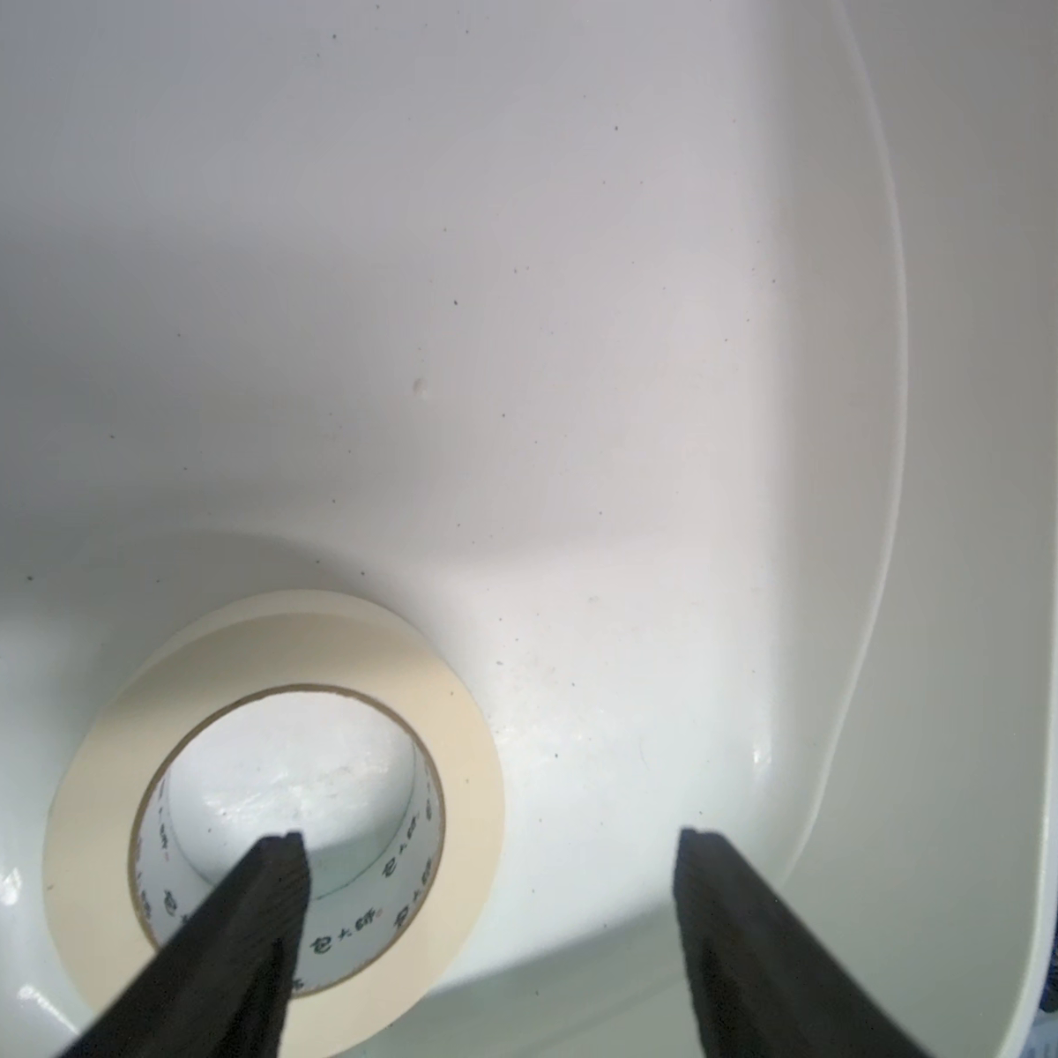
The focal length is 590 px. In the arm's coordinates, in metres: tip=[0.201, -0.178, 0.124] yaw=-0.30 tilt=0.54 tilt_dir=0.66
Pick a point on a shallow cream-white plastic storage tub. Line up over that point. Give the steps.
Shallow cream-white plastic storage tub: pixel (557, 324)
Spot straight below the gripper: (398, 718)
Error right in the picture ≈ 0.062 m
Error up in the picture ≈ 0.113 m
Picture right, in the arm's axes = (cos(yaw), sin(yaw)) = (cos(-0.30), sin(-0.30)) = (0.955, -0.296)
Picture up, in the arm's axes = (-sin(yaw), cos(yaw)) = (0.296, 0.955)
Move = error right × picture right + error up × picture up = 0.062 × (0.955, -0.296) + 0.113 × (0.296, 0.955) = (0.093, 0.090) m
New position = tip + move = (0.201, -0.178) + (0.093, 0.090) = (0.294, -0.088) m
Length of the move = √(0.093² + 0.090²) = 0.129 m
Lined up before the move (within 0.02 m)? 0.129 ≥ 0.02, so no
